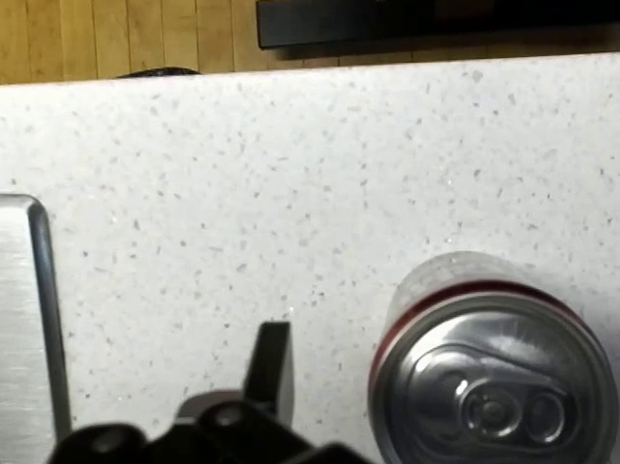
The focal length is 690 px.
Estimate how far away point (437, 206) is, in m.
0.248
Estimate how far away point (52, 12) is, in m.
1.163
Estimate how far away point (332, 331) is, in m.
0.258
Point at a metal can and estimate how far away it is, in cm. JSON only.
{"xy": [489, 389], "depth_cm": 15.2}
